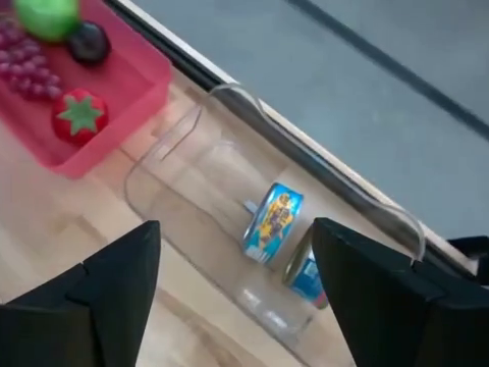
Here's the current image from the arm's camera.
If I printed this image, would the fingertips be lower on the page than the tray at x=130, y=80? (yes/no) Yes.
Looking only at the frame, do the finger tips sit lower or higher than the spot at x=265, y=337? Higher.
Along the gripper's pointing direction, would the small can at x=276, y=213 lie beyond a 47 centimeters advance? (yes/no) No.
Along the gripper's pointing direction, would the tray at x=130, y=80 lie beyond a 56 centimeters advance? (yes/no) No.
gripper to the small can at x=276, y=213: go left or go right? Right.
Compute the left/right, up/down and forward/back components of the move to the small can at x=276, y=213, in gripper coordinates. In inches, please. Right 2.0 inches, down 3.4 inches and forward 7.6 inches.
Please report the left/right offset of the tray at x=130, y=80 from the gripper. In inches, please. Left 4.8 inches.
